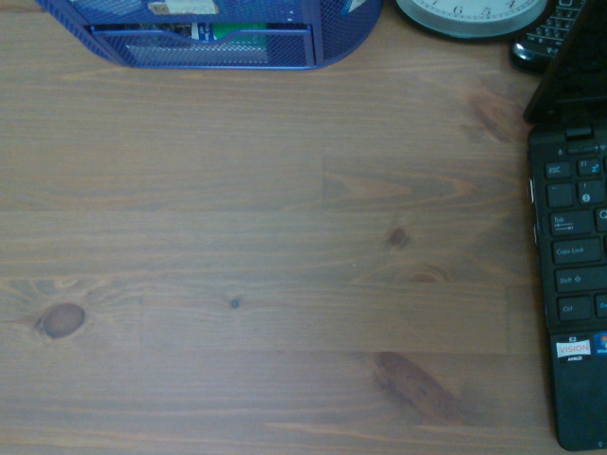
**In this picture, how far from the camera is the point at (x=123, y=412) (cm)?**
Around 39.4 centimetres.

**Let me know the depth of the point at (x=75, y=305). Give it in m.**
It's about 0.407 metres away.

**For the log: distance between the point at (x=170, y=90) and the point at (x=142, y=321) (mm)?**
Roughly 168 millimetres in a straight line.

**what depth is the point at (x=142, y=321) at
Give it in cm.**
I'd estimate 40.2 centimetres.

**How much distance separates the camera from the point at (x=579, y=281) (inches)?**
That's 13.9 inches.

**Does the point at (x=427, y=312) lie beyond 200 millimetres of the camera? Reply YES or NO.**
YES.

